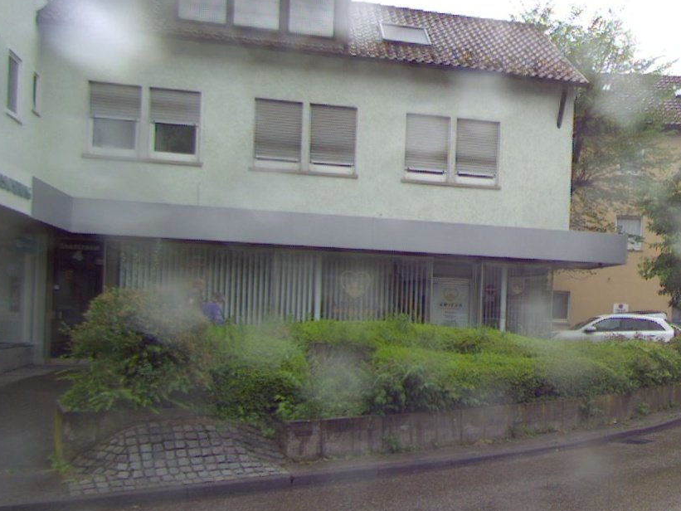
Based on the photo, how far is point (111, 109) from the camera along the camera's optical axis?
18574 millimetres

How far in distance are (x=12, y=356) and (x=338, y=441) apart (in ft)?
32.9

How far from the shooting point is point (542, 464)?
1101cm

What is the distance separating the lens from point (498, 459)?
34.3 feet

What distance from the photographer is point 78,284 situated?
2205cm

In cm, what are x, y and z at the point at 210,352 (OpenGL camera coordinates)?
(-138, -103, -941)

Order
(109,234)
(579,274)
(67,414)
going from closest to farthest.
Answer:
(67,414), (109,234), (579,274)

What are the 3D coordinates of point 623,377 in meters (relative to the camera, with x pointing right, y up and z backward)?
(4.53, -1.88, -12.51)

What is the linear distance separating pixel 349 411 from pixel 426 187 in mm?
9893

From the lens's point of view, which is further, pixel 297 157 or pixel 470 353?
pixel 297 157

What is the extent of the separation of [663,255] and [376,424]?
9.08 meters

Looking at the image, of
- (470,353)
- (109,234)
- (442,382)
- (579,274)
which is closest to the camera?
(442,382)

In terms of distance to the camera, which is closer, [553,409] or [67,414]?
[67,414]

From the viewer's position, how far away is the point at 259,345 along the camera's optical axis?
31.9 feet

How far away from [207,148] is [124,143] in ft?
5.42

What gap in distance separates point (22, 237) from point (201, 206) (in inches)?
137

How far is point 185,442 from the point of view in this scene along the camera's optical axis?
8558 mm

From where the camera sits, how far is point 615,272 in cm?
3081

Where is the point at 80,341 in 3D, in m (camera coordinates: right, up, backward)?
(-2.65, -0.89, -9.28)

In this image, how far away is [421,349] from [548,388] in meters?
2.06

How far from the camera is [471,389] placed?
415 inches

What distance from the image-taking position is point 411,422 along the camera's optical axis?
981cm

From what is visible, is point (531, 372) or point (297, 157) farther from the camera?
point (297, 157)
